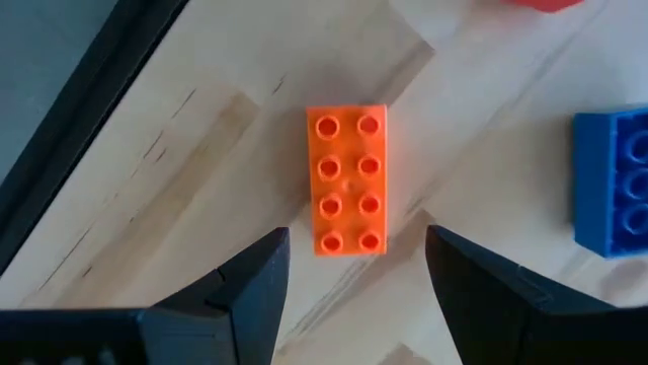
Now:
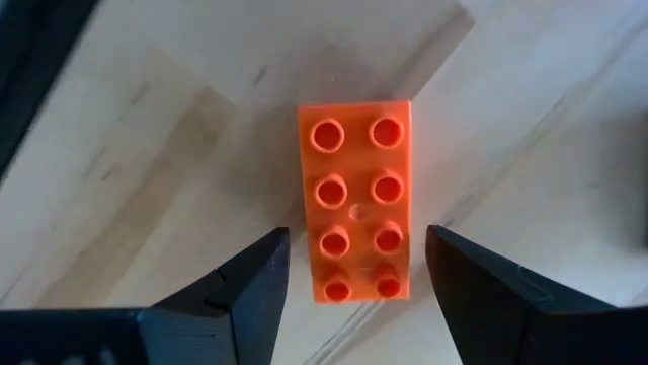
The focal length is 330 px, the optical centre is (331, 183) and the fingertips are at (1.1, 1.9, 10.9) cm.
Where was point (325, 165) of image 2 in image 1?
[325, 149]
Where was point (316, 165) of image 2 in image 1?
[319, 148]
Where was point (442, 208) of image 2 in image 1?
[413, 188]
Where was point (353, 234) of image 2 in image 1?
[344, 200]
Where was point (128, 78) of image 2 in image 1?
[181, 84]
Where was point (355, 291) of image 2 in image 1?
[345, 244]
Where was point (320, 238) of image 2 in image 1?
[320, 202]
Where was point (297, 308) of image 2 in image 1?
[300, 263]
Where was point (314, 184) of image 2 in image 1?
[317, 162]
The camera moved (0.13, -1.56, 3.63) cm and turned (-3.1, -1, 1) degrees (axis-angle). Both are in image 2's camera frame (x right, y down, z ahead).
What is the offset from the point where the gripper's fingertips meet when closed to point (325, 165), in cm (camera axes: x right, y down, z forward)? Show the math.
Match in image 1: (325, 149)
Lens distortion: small
Corrected for the turn = (325, 149) rotated by (3.1, 1, -1) degrees = (330, 131)
Parallax in y = 131 - 165 = -34 px
Pixels from centre = 131 - 183 = -52 px
Depth = (focal length * move down - pixels from centre * move ahead) / parallax = (330 * (-1.56) - (-52) * 3.63) / (-34) = (-514.8 - (-188.76)) / (-34) = -326.04 / (-34) = 9.6 cm
Right of the camera = (x - centre x) * depth / focal length = (325 - 331) * 9.6 / 330 = -0.2 cm
Down from the camera = (y - centre y) * depth / focal length = (165 - 183) * 9.6 / 330 = -0.5 cm
Offset = (right, down, depth) - fingertips = (-0.2, -0.5, 9.6) - (1.1, 1.9, 10.9) = (-1.3, -2.4, -1.3) cm
Would the fingertips close on that exact spot? no
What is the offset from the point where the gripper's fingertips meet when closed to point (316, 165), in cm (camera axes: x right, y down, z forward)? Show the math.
Match in image 1: (319, 148)
Lens distortion: small
Corrected for the turn = (319, 148) rotated by (3.1, 1, -1) degrees = (324, 130)
Parallax in y = 130 - 165 = -35 px
Pixels from centre = 130 - 183 = -53 px
Depth = (focal length * move down - pixels from centre * move ahead) / parallax = (330 * (-1.56) - (-53) * 3.63) / (-35) = (-514.8 - (-192.39)) / (-35) = -322.41 / (-35) = 9.2 cm
Right of the camera = (x - centre x) * depth / focal length = (316 - 331) * 9.2 / 330 = -0.4 cm
Down from the camera = (y - centre y) * depth / focal length = (165 - 183) * 9.2 / 330 = -0.5 cm
Offset = (right, down, depth) - fingertips = (-0.4, -0.5, 9.2) - (1.1, 1.9, 10.9) = (-1.5, -2.4, -1.7) cm
Would the fingertips close on that exact spot? no
